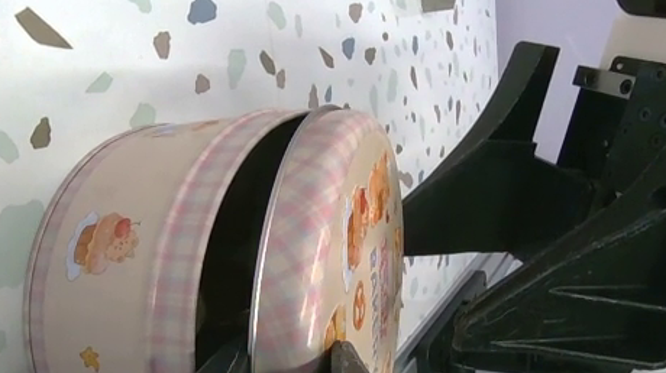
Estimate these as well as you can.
Tell me which way, left or right, the TCP should go for the bear-print tin at pixel (329, 272).
A. left B. right
-> B
how far till the fingertips are even with the bear-print tin at pixel (329, 272)
(Unit: millimetres)
-> 8 millimeters
